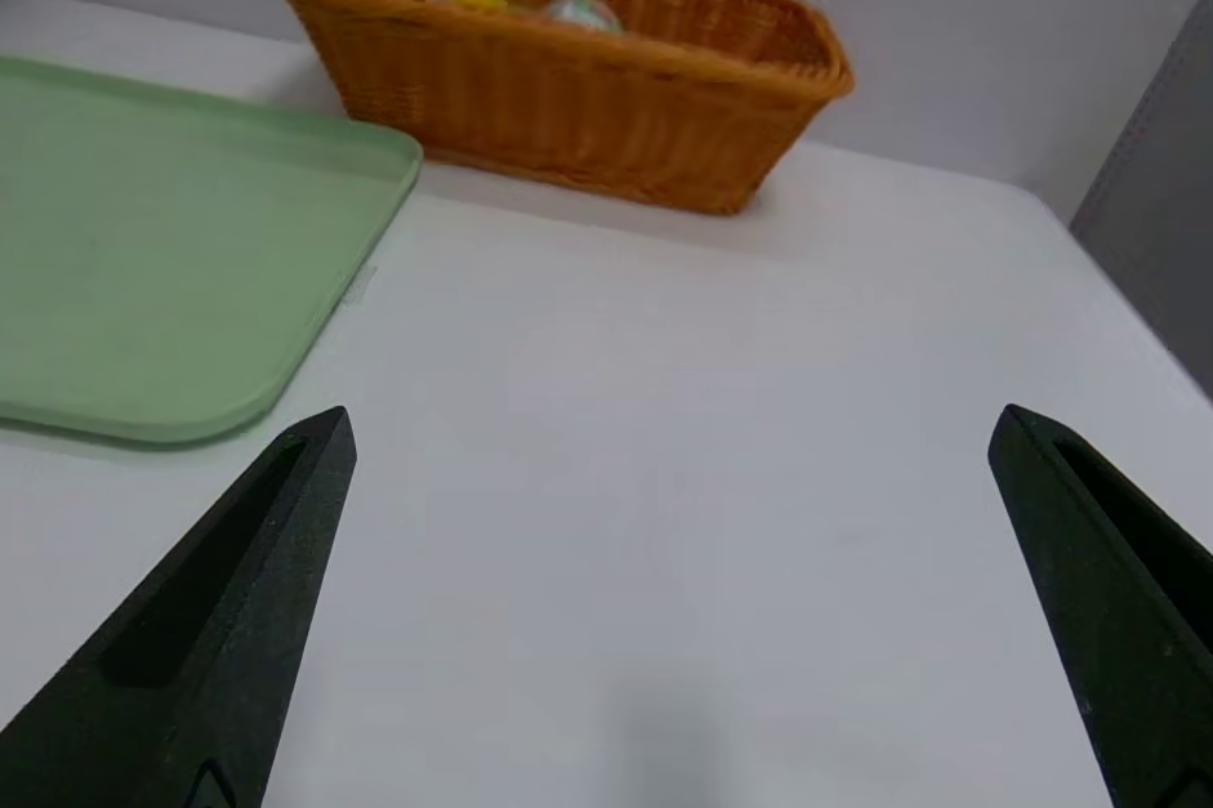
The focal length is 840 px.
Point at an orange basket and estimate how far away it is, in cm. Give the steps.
Position in the image: (650, 114)
Edges: (346, 106), (821, 106)
Size in pixels = 821 - 346 = 475 px
Physical size ≈ 24.9 cm
Distance = focal length · physical size / size in pixels = 840 · 24.9 / 475 = 44.0 cm
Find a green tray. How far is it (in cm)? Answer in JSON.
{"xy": [71, 240], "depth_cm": 33.3}
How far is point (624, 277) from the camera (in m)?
0.392
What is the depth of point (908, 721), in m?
0.227
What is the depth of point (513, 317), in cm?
35.0
